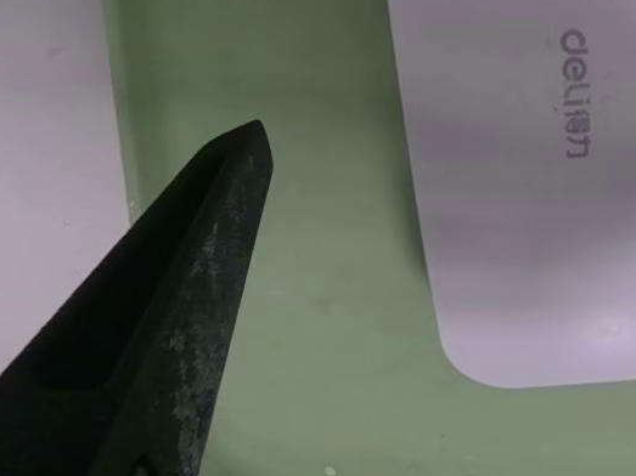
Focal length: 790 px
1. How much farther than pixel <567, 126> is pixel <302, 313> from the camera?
2.5 inches.
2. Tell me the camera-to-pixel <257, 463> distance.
8.4 inches.
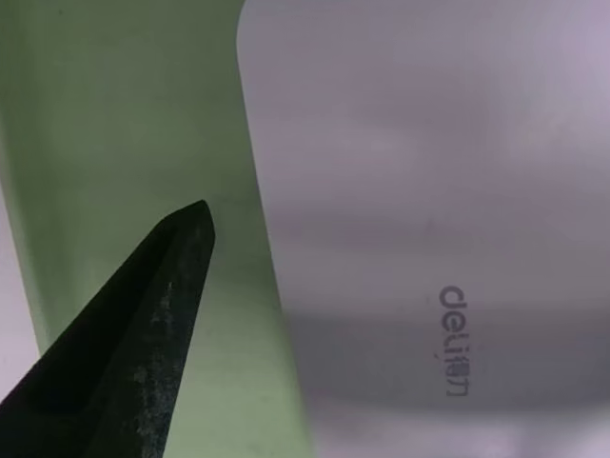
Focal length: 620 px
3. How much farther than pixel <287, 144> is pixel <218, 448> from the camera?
2.4 inches.
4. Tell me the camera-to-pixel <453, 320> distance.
4.1 inches.
